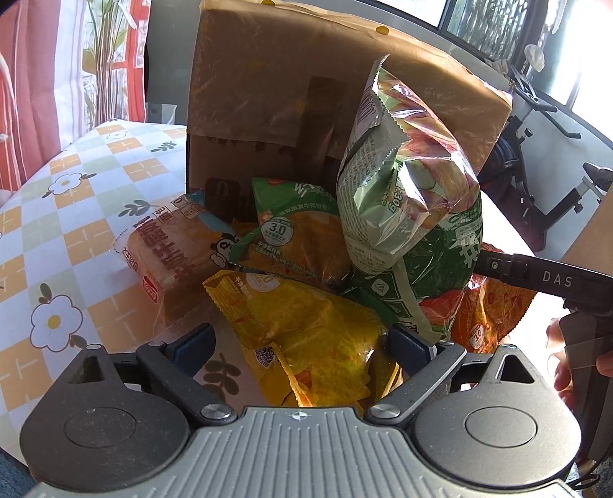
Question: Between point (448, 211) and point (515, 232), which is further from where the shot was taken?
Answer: point (515, 232)

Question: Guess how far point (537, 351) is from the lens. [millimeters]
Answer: roughly 261 mm

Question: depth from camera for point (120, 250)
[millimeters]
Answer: roughly 235 mm

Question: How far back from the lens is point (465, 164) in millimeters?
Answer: roughly 114 mm

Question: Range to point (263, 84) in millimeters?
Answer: roughly 197 mm

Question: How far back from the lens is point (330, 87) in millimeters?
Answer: roughly 197 mm

